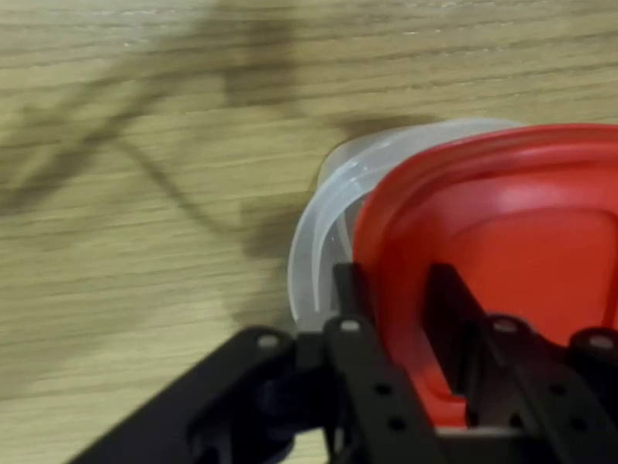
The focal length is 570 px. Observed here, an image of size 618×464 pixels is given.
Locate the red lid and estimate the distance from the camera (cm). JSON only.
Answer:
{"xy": [552, 259], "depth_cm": 18.2}

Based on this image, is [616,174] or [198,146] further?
[198,146]

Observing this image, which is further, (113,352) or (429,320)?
(113,352)

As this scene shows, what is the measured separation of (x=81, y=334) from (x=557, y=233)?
0.233 metres

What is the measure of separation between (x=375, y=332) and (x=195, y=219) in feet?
0.529

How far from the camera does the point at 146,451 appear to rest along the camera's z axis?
87 millimetres

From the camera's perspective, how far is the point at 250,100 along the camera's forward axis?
245mm

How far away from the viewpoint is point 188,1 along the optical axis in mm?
223

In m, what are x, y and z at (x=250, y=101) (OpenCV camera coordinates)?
(-0.025, -0.056, 0.245)

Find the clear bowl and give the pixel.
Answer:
(324, 216)

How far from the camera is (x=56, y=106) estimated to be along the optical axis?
0.235m

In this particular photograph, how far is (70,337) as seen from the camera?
292 mm

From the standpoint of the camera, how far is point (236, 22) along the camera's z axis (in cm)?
22.9

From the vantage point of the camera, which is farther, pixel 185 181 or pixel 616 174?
pixel 185 181

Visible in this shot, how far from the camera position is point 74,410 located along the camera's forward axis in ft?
1.041

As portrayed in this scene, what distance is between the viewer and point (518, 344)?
0.399ft

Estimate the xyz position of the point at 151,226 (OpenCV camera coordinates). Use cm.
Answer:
(-7.5, -0.3, 26.8)

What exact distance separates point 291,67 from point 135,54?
0.210ft

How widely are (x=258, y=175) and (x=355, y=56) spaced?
0.221 feet
